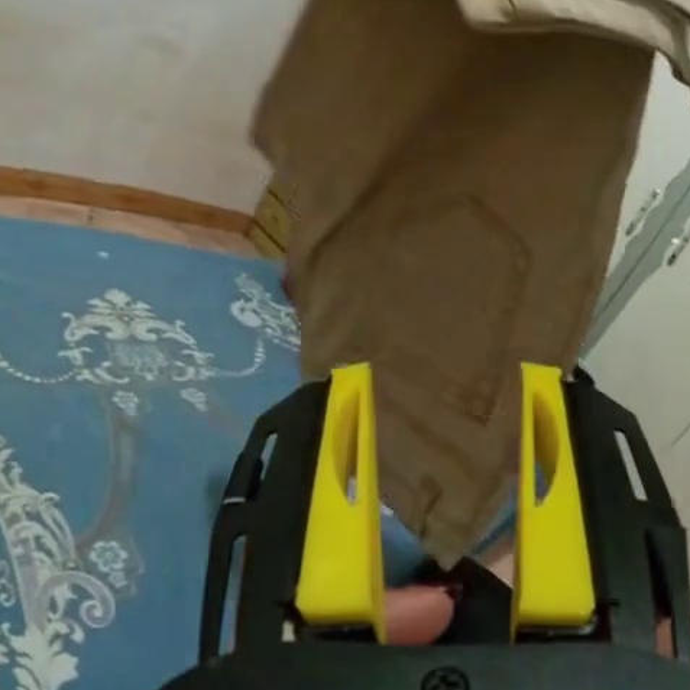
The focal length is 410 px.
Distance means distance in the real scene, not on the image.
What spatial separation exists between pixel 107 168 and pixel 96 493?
8.620ft

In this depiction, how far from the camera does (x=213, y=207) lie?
117.71 inches

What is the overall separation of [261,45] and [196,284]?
7.363 feet

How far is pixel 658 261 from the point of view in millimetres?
1300

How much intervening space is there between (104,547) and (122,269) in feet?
2.353

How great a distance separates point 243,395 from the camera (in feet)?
2.697

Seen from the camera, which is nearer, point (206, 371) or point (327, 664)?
point (327, 664)

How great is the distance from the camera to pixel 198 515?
53.3cm

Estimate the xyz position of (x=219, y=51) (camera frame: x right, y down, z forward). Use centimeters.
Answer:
(-90.9, -186.4, 224.7)

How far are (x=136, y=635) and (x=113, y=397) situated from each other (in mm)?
397

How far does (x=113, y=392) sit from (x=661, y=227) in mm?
1860

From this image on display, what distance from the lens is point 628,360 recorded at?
4.673 feet

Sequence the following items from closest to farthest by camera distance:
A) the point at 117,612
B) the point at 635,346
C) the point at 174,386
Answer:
1. the point at 117,612
2. the point at 174,386
3. the point at 635,346

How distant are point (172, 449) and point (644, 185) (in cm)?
184.7

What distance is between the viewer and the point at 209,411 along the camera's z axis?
73.8cm

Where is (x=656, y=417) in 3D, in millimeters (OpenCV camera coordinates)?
(1283, 288, 1340)

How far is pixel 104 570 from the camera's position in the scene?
15.60 inches

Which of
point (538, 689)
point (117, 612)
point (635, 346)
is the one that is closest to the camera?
point (538, 689)

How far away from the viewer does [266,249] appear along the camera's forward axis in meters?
3.041

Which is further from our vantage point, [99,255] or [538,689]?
[99,255]

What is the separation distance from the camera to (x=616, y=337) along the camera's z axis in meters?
1.454

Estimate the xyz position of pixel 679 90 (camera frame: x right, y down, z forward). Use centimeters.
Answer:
(135.2, -118.3, 117.1)

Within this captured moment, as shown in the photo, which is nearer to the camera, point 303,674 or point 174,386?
point 303,674
